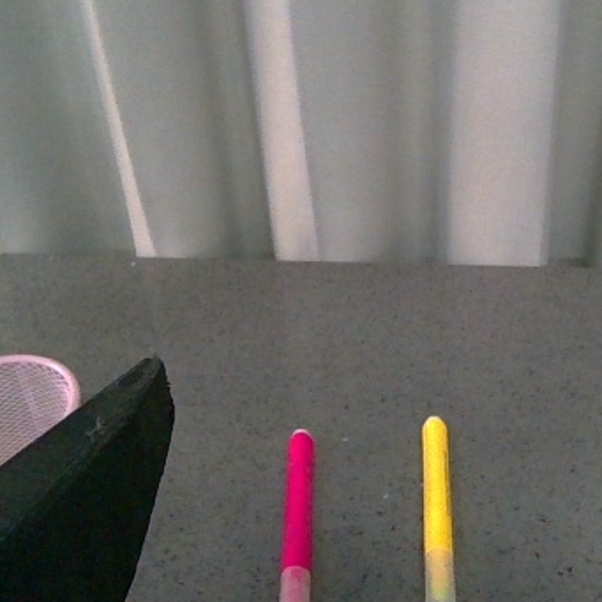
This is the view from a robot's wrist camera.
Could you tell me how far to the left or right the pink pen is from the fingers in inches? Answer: left by 2.4in
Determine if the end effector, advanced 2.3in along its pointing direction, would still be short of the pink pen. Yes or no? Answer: yes
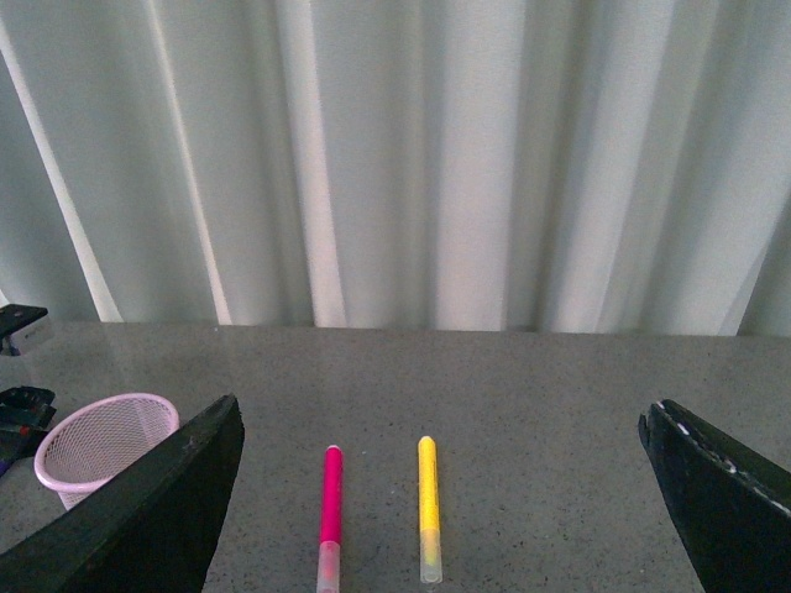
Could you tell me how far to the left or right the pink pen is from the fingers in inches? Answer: left by 2.2in
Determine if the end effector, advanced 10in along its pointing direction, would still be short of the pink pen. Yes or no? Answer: no
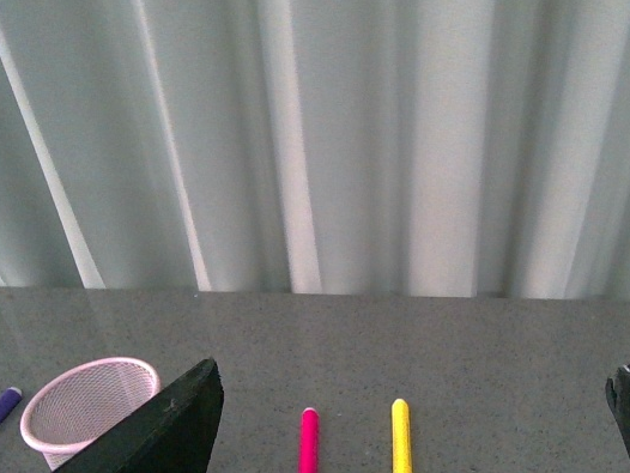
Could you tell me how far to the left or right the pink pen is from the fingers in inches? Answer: left by 2.6in
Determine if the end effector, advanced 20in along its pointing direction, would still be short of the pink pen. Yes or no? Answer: no
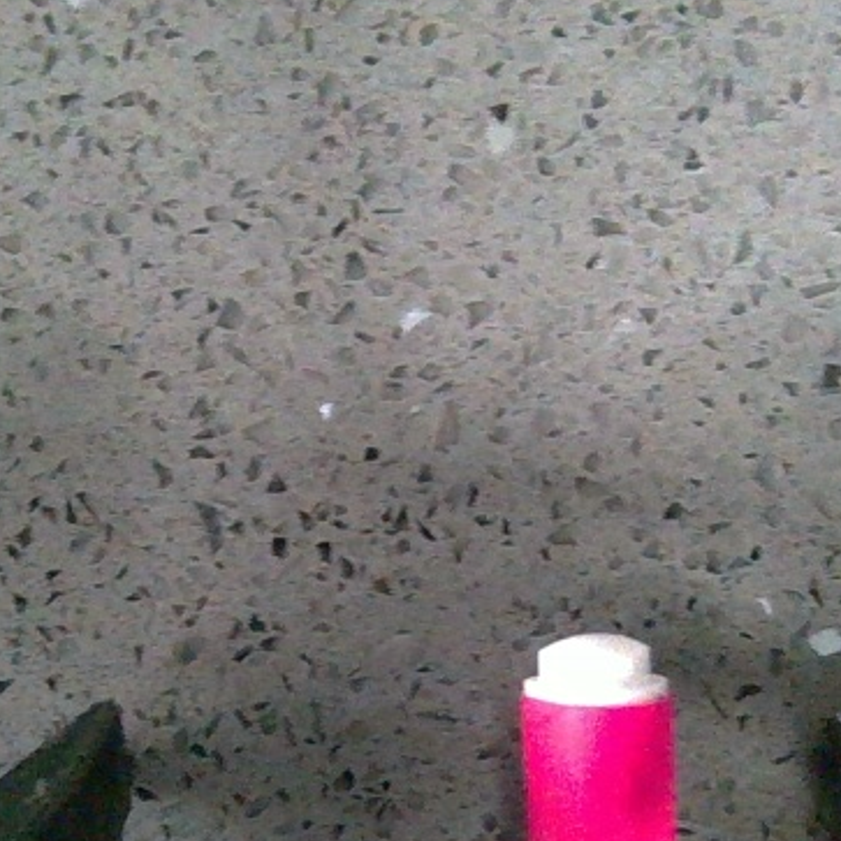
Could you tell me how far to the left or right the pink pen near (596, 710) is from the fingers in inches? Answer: right by 0.5in
